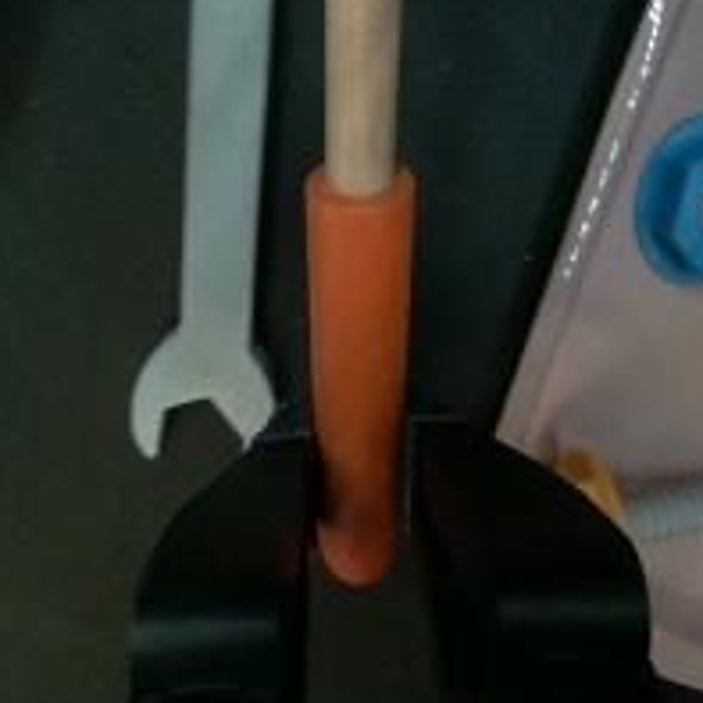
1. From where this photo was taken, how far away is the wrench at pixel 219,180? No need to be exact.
0.14 meters
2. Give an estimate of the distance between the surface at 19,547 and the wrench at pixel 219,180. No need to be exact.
0.12 meters
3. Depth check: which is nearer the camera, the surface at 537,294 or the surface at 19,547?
the surface at 537,294
